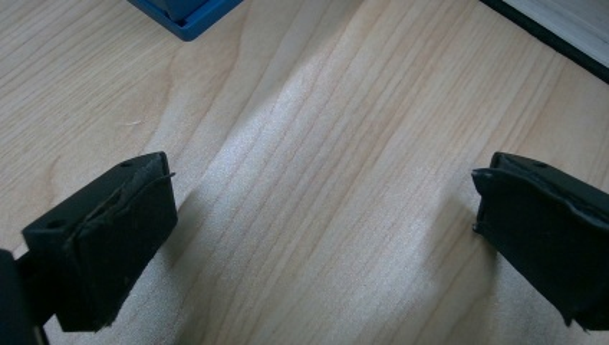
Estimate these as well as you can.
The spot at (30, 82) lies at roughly 11.2cm from the camera.
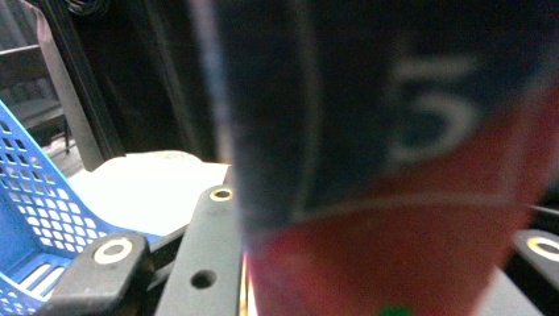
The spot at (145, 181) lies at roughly 52.5cm from the camera.
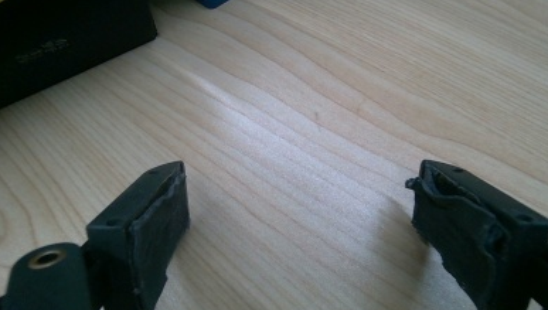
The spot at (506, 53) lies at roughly 14.5cm from the camera.
